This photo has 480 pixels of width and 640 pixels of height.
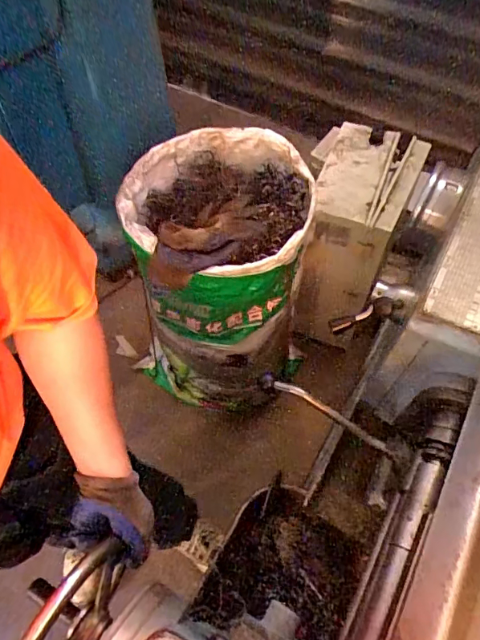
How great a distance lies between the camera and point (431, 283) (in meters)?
0.558

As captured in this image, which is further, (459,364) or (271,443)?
(271,443)

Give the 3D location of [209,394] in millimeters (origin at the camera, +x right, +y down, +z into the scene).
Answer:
(-79, 189, 1165)

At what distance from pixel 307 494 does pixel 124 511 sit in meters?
0.464

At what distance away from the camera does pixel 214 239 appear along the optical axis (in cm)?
78.1

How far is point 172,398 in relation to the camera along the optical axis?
1.273 m

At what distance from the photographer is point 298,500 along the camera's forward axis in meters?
0.863

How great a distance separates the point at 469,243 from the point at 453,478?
0.310 meters

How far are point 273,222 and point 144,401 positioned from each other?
67.9cm

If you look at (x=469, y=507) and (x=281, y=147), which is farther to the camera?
(x=281, y=147)

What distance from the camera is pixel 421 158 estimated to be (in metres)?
1.121

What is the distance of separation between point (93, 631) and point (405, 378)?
1.546 feet

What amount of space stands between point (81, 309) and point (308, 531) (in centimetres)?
68.9

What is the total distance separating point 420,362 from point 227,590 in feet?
1.740

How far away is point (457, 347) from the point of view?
52.8cm

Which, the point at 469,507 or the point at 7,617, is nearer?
the point at 469,507

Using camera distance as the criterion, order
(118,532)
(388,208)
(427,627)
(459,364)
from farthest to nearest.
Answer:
(388,208) > (459,364) > (118,532) > (427,627)

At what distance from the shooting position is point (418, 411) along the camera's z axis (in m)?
0.623

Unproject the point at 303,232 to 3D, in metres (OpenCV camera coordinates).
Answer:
(0.114, -0.160, 0.833)

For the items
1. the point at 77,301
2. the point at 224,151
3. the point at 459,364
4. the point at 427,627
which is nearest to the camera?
the point at 77,301

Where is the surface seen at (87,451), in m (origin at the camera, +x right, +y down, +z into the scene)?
(-0.157, 0.136, 0.471)

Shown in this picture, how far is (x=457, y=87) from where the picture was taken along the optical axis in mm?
1166

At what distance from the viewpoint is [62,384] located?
441mm
